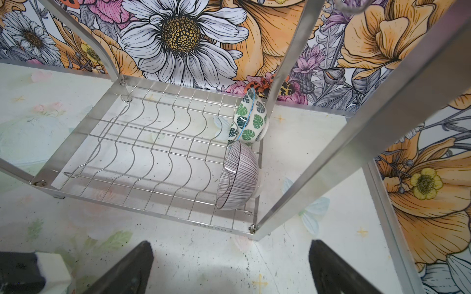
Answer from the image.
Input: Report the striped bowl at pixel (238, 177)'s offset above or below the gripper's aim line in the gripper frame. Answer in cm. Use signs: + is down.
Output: 4
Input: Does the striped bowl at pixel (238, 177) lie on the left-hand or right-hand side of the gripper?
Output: right
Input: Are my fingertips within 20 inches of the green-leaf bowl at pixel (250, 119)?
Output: yep
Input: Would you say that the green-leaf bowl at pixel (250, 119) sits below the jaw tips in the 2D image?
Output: nope
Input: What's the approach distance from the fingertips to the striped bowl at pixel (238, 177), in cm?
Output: 13
